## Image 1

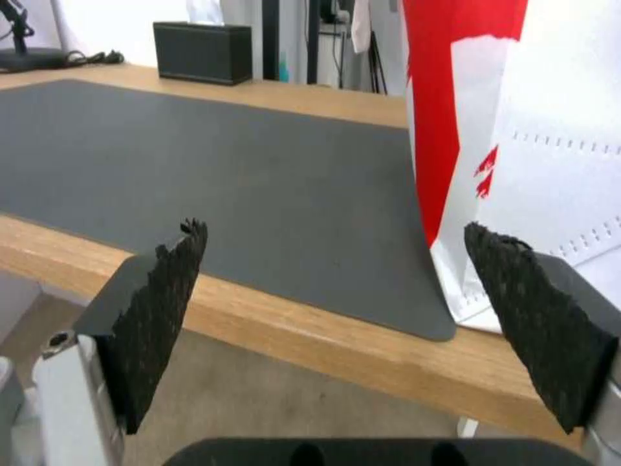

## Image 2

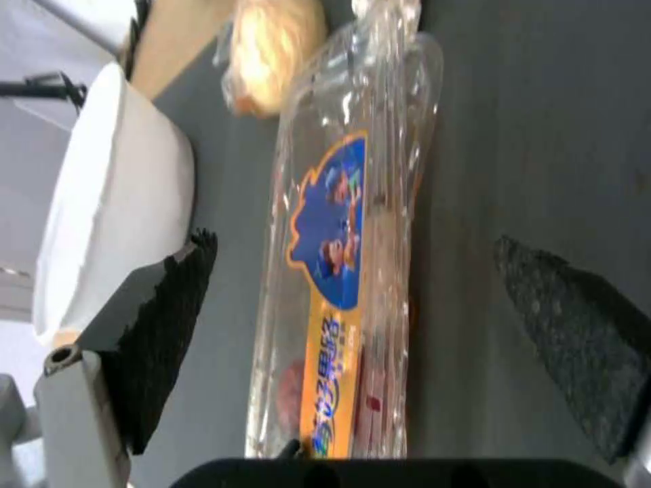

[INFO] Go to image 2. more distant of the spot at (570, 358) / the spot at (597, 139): The spot at (597, 139).
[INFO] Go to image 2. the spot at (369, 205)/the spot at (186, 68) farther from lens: The spot at (186, 68).
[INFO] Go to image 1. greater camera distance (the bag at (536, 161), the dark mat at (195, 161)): The dark mat.
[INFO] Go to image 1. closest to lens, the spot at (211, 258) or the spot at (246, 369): The spot at (211, 258).
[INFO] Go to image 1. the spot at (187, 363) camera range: 1096 mm.
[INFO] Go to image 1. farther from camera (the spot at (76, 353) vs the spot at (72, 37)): The spot at (72, 37).
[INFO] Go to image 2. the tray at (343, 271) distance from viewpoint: 180 mm.
